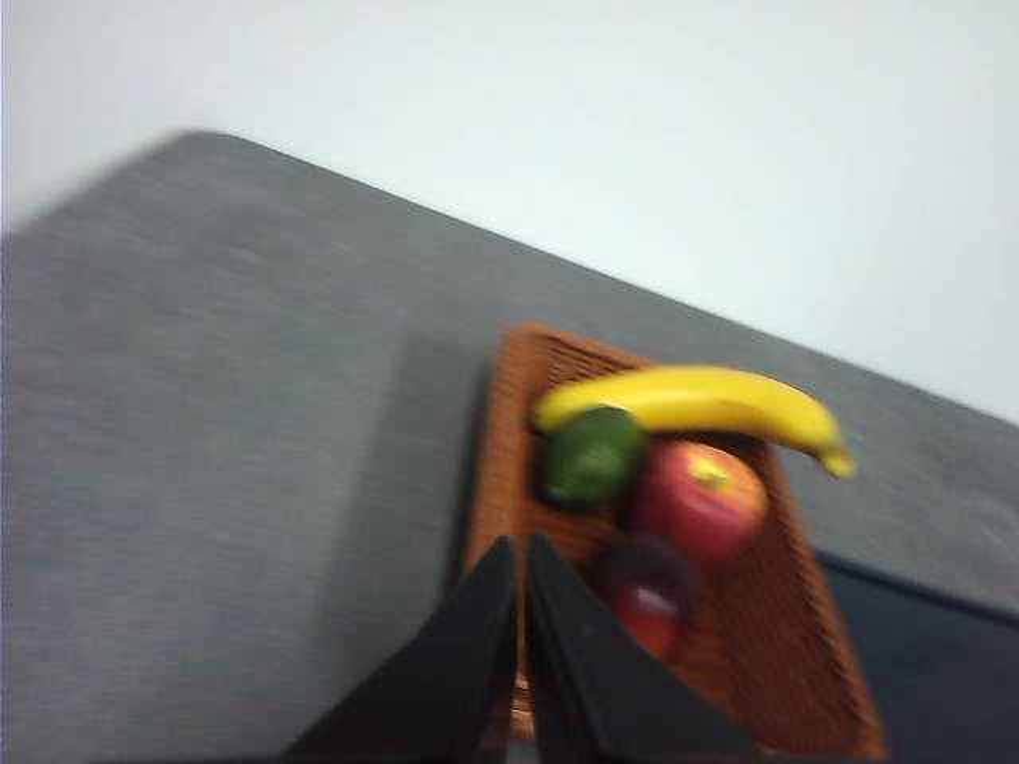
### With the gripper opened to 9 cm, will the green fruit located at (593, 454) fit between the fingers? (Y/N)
Y

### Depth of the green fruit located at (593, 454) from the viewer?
The camera is 41.4 cm from the green fruit located at (593, 454).

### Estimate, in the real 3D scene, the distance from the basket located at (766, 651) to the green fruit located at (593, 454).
Somewhere around 13.7 cm.

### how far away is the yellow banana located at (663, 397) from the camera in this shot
Somewhere near 47.4 cm.

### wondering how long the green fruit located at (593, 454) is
I make the green fruit located at (593, 454) about 7.2 cm.

